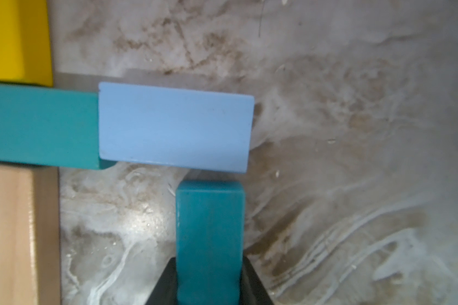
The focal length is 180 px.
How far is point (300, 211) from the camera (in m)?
0.091
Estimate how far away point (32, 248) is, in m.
0.083
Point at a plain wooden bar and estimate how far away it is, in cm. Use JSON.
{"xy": [13, 192], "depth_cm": 7.9}
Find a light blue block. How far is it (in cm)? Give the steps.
Location: (184, 128)
Opposite edges: (99, 120), (250, 134)
Apparent size = sqrt((250 - 99)^2 + (134 - 120)^2) = 152 px
Actual size: about 5.9 cm
Depth = focal length * actual size / apparent size = 180 * 5.9 / 152 = 7.0 cm
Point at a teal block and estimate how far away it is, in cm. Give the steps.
Location: (16, 123)
Opposite edges: (29, 163), (35, 86)
Apparent size = sqrt((35 - 29)^2 + (163 - 86)^2) = 77 px
Actual size: about 2.9 cm
Depth = focal length * actual size / apparent size = 180 * 2.9 / 77 = 6.8 cm
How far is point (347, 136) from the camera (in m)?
0.085
